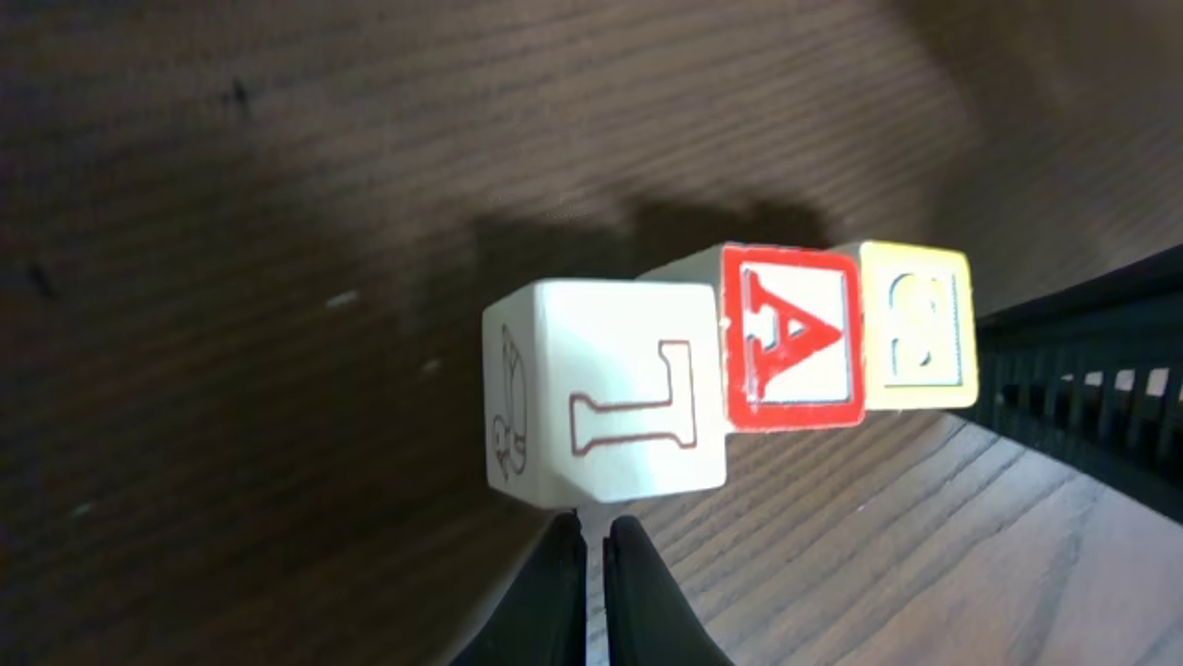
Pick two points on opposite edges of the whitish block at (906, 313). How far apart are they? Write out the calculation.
Actual span ≈ 3.0 cm
Opposite edges: (901, 246), (915, 408)
Span in pixels = √((915 - 901)² + (408 - 246)²) = 163 px
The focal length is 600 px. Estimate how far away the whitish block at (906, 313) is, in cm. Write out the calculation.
Distance = focal length × actual span / span in pixels = 600 × 3.0 / 163 = 11.0 cm
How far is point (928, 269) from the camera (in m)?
0.114
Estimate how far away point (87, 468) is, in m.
0.082
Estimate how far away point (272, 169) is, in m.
0.096
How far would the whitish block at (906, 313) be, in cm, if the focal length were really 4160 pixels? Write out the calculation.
Distance = focal length × actual span / span in pixels = 4160 × 3.0 / 163 = 76.6 cm
